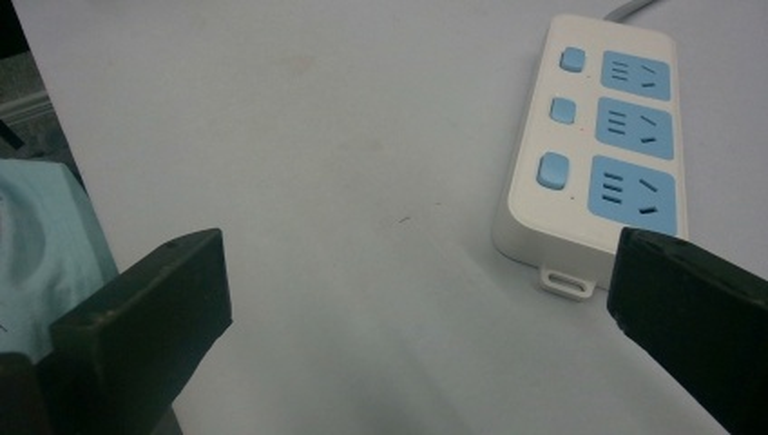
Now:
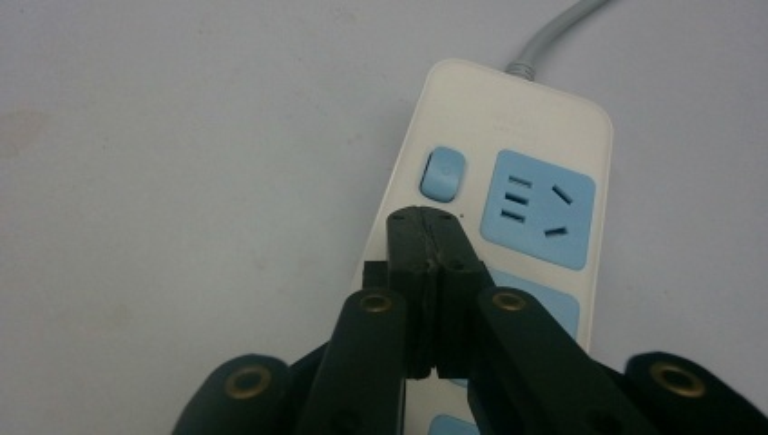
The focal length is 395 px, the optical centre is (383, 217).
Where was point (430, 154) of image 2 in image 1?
[563, 50]
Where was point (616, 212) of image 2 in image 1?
[684, 107]
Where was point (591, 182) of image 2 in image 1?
[666, 64]
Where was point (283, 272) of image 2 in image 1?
[469, 129]
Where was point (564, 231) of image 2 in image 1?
[653, 84]
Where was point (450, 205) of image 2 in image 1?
[580, 72]
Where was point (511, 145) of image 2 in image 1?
[611, 49]
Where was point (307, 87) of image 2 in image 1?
[465, 45]
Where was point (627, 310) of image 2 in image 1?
[702, 156]
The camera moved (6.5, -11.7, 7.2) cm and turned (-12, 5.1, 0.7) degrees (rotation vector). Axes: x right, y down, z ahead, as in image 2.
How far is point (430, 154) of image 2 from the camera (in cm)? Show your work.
Same point in image 1: (563, 50)
Lens distortion: small
Corrected for the turn = (563, 50) rotated by (12, -5.1, -0.7) degrees = (538, -52)
Disparity in y = -52 - 154 = -206 px
Pixels from centre = -52 - 217 = -269 px
Depth = (focal length · move down - pixels from centre · move ahead) / disparity = (395 · (-11.7) - (-269) · 7.2) / (-206) = (-4621.5 - (-1936.8)) / (-206) = -2684.7 / (-206) = 13.0 cm
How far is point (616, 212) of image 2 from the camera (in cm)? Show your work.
Same point in image 1: (684, 107)
Lens distortion: small
Corrected for the turn = (684, 107) rotated by (12, -5.1, -0.7) degrees = (652, 18)
Disparity in y = 18 - 212 = -194 px
Pixels from centre = 18 - 217 = -199 px
Depth = (focal length · move down - pixels from centre · move ahead) / disparity = (395 · (-11.7) - (-199) · 7.2) / (-194) = (-4621.5 - (-1432.8)) / (-194) = -3188.7 / (-194) = 16.4 cm
